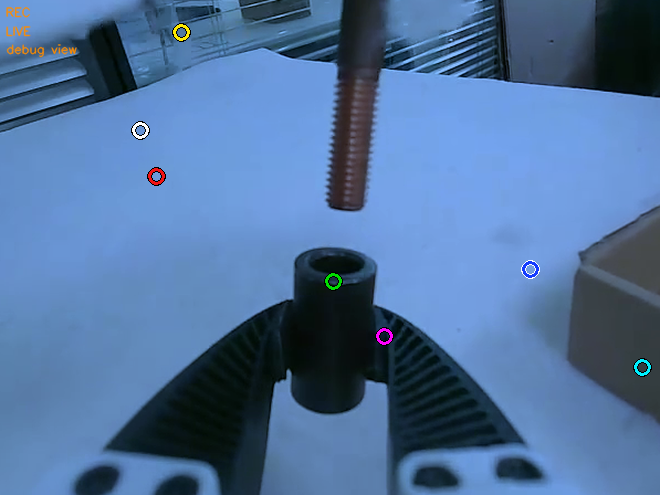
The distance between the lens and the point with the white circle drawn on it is 0.46 meters.
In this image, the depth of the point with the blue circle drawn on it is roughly 0.22 meters.
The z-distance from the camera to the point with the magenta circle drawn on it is 0.11 meters.
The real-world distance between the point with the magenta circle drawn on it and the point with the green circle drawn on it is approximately 0.02 meters.
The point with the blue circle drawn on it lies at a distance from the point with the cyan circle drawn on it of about 0.08 meters.
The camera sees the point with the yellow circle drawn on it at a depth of 0.69 meters.
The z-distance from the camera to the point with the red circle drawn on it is 0.36 meters.
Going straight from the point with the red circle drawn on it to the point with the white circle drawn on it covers 0.12 meters.
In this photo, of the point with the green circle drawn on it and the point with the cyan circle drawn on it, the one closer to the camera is the point with the green circle drawn on it.
